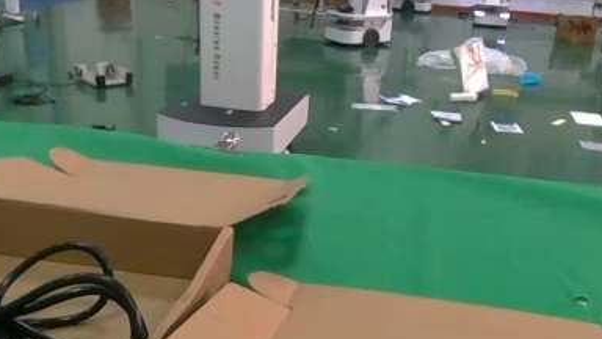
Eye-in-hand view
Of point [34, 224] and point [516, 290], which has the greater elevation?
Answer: point [34, 224]
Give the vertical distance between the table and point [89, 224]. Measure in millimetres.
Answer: 40
